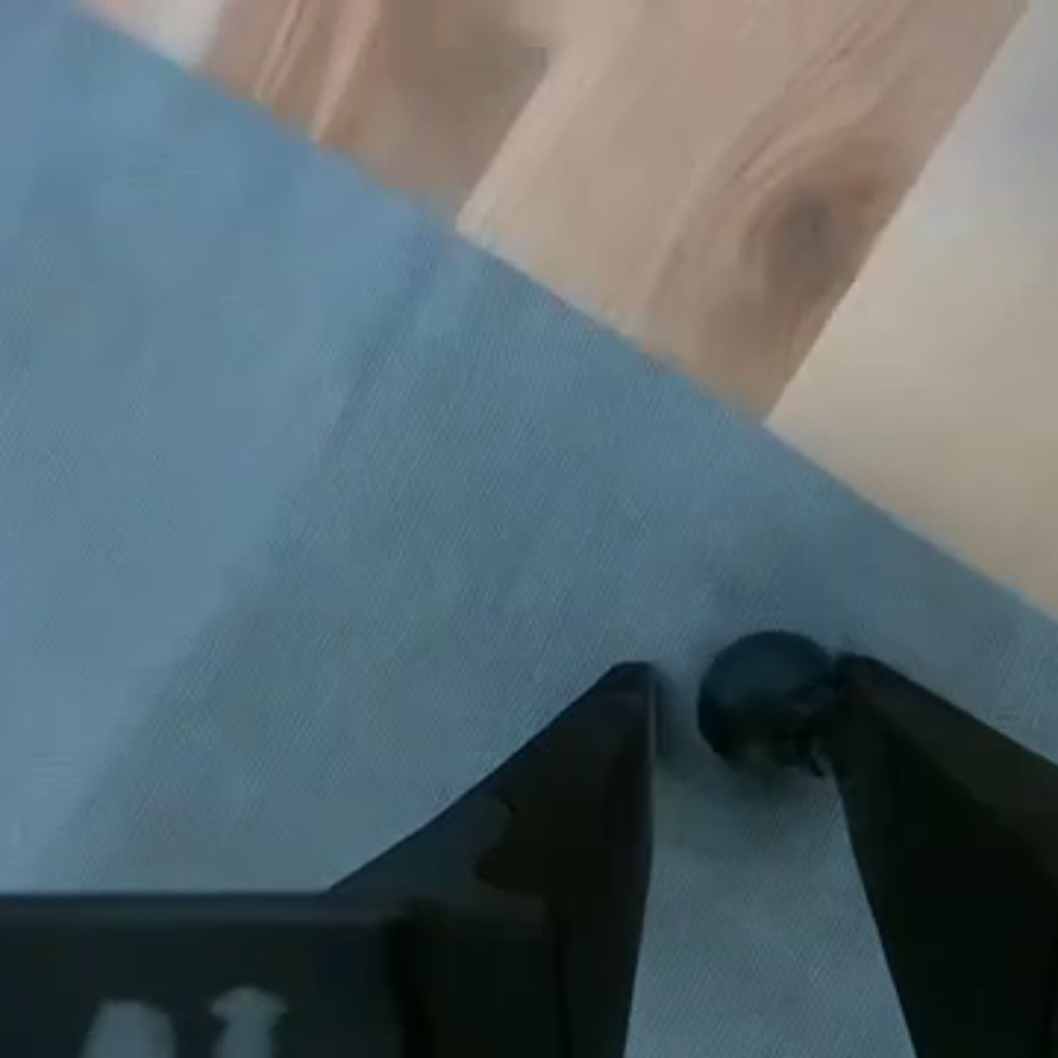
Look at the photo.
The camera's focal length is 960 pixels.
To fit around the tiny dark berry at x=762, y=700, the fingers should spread 1.4 cm.
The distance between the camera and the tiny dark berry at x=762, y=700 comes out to 9.8 cm.
